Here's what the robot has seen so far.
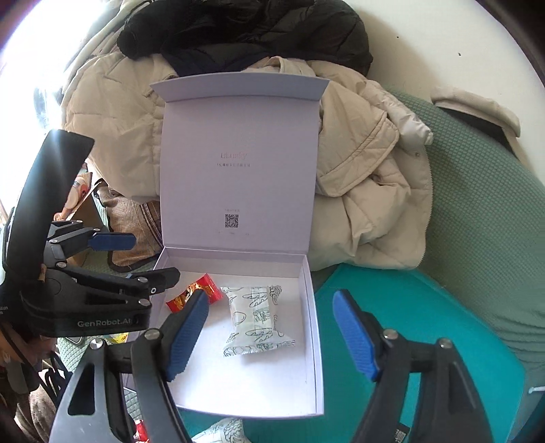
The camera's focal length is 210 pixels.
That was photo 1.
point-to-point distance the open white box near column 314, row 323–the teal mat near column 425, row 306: 25 cm
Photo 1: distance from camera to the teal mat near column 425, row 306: 30 cm
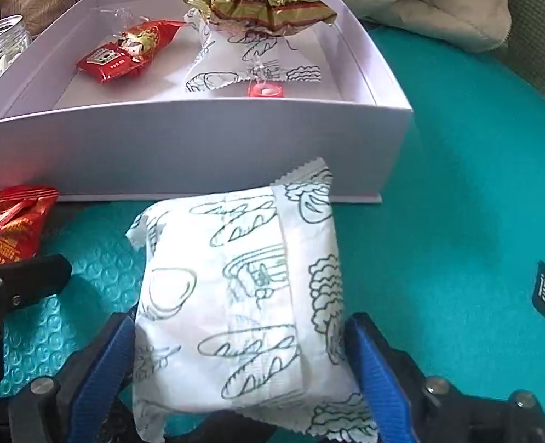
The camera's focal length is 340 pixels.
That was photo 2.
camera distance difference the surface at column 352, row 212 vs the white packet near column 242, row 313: 7 cm
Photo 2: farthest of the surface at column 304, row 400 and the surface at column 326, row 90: The surface at column 326, row 90
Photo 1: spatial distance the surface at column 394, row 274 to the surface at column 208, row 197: 36 cm
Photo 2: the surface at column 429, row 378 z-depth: 8 cm
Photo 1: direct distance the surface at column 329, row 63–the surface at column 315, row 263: 44 cm
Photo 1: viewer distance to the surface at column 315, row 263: 33 cm
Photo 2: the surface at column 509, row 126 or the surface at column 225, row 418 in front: The surface at column 225, row 418
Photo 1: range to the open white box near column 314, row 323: 23 cm
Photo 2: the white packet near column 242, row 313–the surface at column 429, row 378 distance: 6 cm
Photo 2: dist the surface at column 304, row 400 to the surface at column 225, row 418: 4 cm
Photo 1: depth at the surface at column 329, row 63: 34 cm
